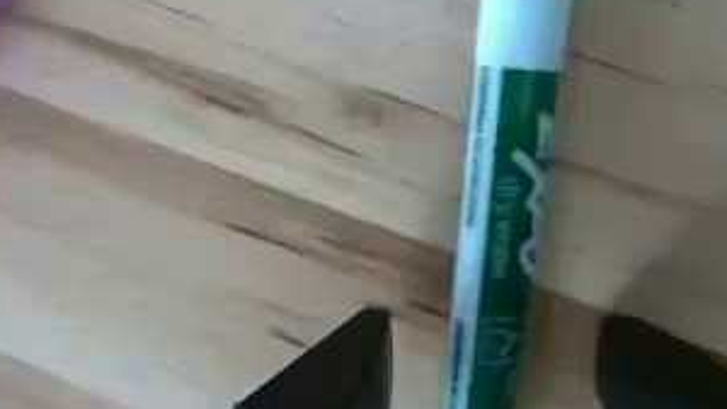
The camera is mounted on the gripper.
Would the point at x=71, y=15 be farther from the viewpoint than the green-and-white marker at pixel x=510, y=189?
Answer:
yep
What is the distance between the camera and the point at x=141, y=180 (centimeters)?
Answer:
The camera is 12.0 cm from the point at x=141, y=180.
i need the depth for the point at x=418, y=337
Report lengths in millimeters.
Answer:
It's about 110 mm away.
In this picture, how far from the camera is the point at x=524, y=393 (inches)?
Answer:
Maybe 4.2 in.
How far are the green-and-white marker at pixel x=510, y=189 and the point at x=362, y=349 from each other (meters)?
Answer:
~0.026 m
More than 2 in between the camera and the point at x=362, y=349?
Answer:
yep
